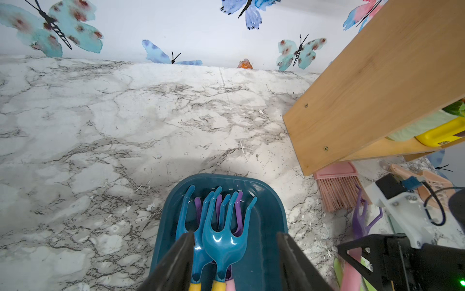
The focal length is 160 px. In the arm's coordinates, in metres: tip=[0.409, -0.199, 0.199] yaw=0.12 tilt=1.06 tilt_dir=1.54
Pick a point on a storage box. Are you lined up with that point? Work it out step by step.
Storage box: at (266, 226)
Going straight down, the gripper lands at: (207, 250)
Gap right in the picture ≈ 0.096 m
Gap up in the picture ≈ 0.033 m
Picture right, in the arm's axes = (cos(yaw), sin(yaw)) = (cos(0.12), sin(0.12)) = (0.993, 0.120)
Picture up, in the arm's axes = (-sin(yaw), cos(yaw)) = (-0.120, 0.993)
Move = gap right * picture right + gap up * picture up = 0.096 * (0.993, 0.120) + 0.033 * (-0.120, 0.993) = (0.091, 0.044) m
New position = tip + move = (0.409, -0.199) + (0.091, 0.044) = (0.500, -0.155) m
Distance to move = sqrt(0.091^2 + 0.044^2) = 0.101 m
Lined up (within 0.02 m)? 0.101 >= 0.02, so no
